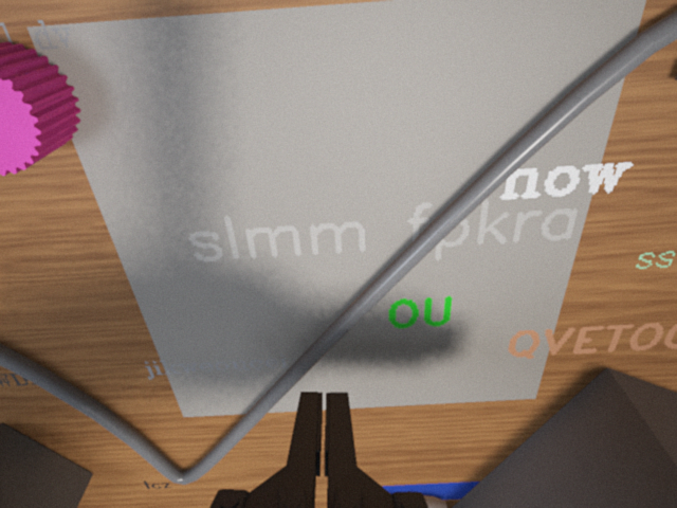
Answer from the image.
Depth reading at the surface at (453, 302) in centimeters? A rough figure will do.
The depth of the surface at (453, 302) is 15 cm.
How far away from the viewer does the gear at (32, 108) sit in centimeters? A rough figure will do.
From the lens, the gear at (32, 108) is about 10 cm away.
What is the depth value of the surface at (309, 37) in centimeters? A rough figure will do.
The surface at (309, 37) is at a depth of 11 cm.
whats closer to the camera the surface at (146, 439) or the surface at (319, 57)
Measured from the camera, the closer of the surface at (146, 439) and the surface at (319, 57) is the surface at (319, 57).
